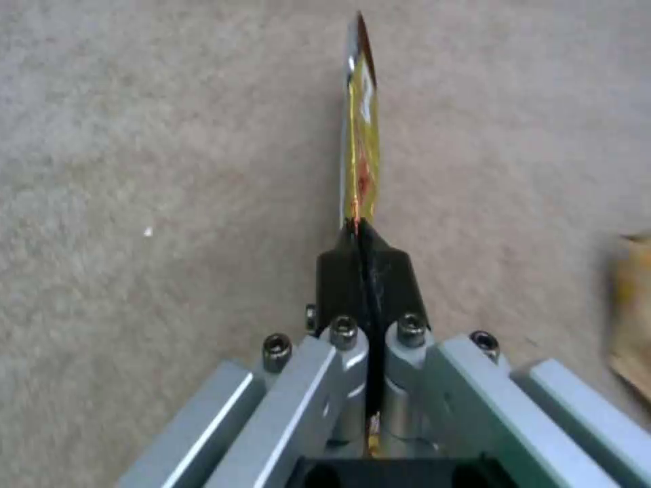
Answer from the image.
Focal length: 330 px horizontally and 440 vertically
Which is closer to where the photo was taken from, the spot at <598, 112> or the carpet near <434, 135>? Tell me briefly. -> It's the carpet near <434, 135>.
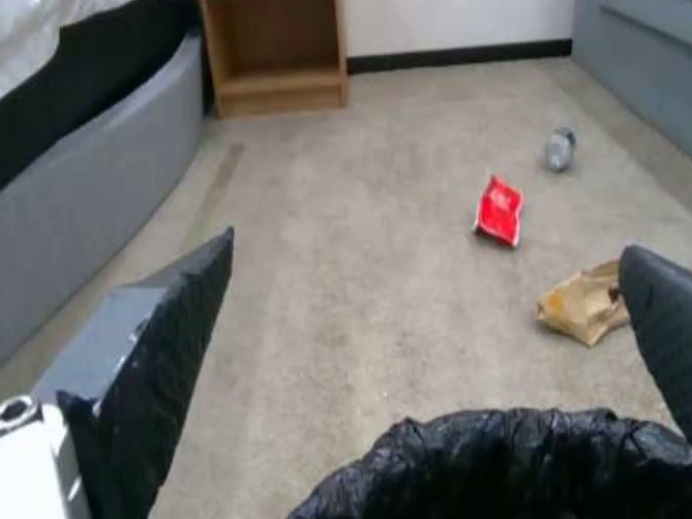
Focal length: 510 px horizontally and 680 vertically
Which is closer to where the photo was taken from, the crinkled black bag near <512, 498> or the spot at <23, 479>? Tell me briefly. -> It's the spot at <23, 479>.
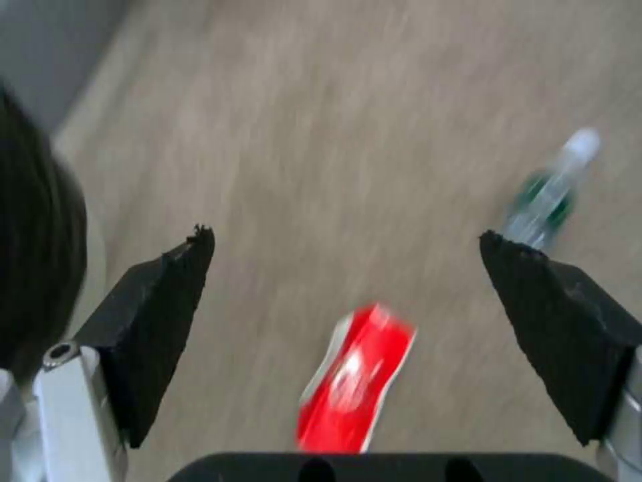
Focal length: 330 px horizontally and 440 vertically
Which is closer to where the photo was taken from, the spot at <126, 177> or the small bottle near <551, 195>? Tell me briefly. -> It's the small bottle near <551, 195>.
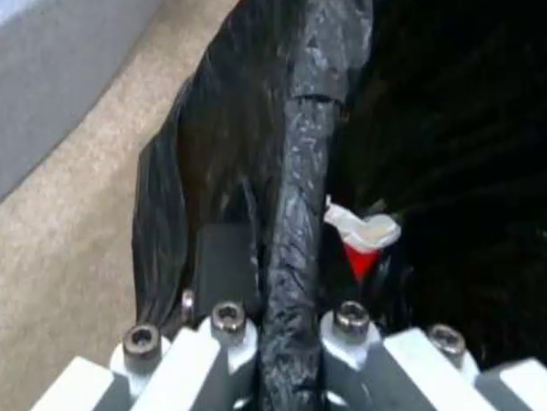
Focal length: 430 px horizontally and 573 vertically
Which is closer to where the photo was taken from, the spot at <211, 176> or the spot at <39, 374>? Tell me briefly. -> It's the spot at <211, 176>.
